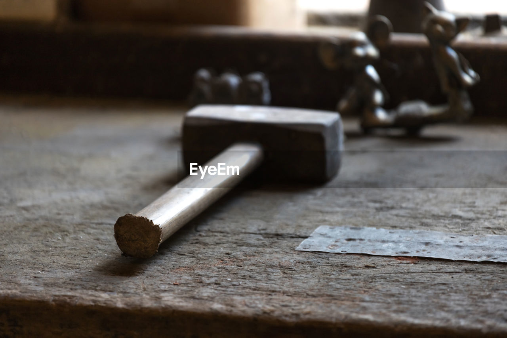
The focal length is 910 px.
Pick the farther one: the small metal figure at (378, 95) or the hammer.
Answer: The small metal figure
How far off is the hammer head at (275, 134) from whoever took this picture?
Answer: 686 mm
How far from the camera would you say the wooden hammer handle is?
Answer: 570 mm
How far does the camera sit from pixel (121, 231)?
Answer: 541 mm
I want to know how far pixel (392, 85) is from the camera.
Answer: 930 mm
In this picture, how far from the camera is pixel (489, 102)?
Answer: 913 mm
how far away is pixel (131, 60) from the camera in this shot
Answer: 1024 mm
